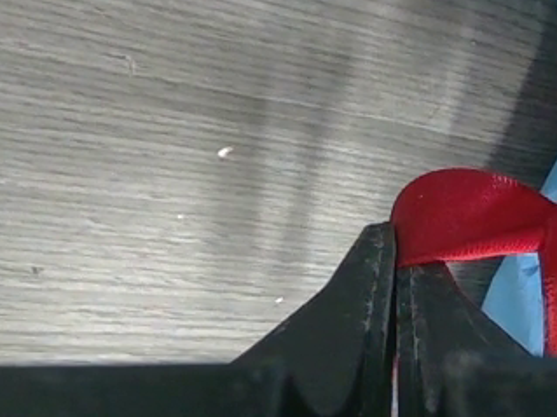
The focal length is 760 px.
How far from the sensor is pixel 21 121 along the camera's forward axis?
16.8cm

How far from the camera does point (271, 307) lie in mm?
205

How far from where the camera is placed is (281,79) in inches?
6.99

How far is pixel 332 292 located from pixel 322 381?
0.031m

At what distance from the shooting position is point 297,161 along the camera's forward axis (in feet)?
0.616

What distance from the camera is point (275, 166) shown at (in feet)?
0.614

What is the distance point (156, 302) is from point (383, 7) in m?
0.091

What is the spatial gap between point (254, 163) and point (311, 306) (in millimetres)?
86

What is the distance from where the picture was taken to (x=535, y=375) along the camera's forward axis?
3.3 cm

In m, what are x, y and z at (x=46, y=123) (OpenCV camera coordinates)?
(-0.048, -0.019, 0.169)

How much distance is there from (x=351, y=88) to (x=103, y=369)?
15.3 cm

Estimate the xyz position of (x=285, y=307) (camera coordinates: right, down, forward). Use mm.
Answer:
(3, 26, 206)

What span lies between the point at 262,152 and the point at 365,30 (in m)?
0.038

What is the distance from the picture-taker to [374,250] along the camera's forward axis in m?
0.128

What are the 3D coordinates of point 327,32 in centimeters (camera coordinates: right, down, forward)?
(1.2, -4.1, 17.5)

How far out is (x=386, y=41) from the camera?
0.590ft

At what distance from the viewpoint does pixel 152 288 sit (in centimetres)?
19.3
